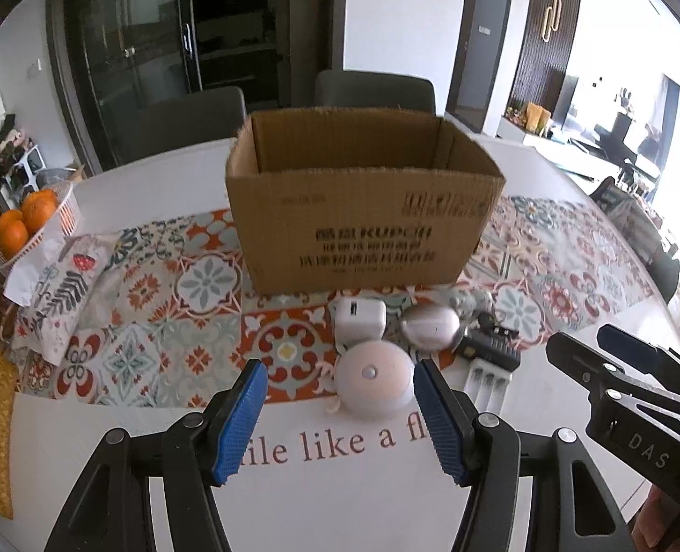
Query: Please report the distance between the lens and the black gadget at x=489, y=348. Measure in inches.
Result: That's 9.7 in.
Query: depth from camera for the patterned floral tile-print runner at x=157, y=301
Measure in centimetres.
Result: About 29.6 cm.
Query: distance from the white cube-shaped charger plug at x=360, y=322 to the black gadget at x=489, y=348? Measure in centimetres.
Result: Roughly 13.1 cm.
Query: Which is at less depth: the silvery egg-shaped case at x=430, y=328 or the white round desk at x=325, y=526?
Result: The nearer one is the white round desk.
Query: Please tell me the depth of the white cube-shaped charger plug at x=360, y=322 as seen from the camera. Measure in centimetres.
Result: 24.5 cm from the camera.
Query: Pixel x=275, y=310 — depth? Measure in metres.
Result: Depth: 0.300 m.
